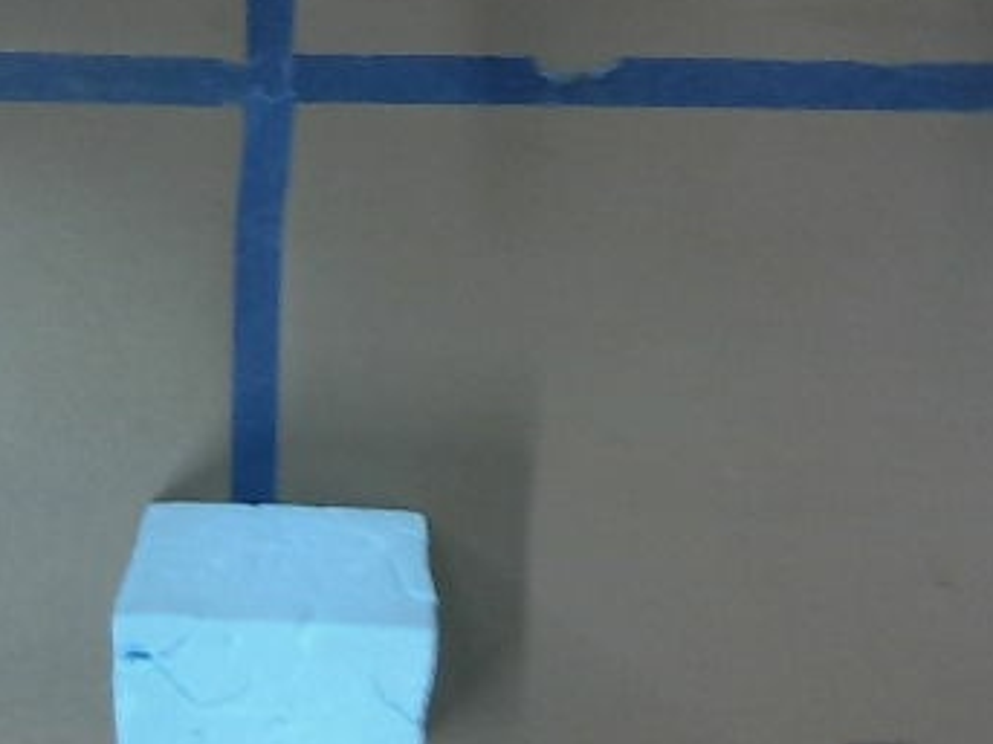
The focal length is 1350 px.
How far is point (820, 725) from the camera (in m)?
0.30
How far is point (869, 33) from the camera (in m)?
0.27
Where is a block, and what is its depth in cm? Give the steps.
Position in the image: (273, 629)
Edges: (118, 710), (424, 717)
Apparent size = √((424 − 118)² + (717 − 710)²) = 306 px
Real size ≈ 5.5 cm
Distance = focal length × real size ÷ apparent size = 1350 × 5.5 ÷ 306 = 24.3 cm
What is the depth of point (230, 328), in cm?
28.7
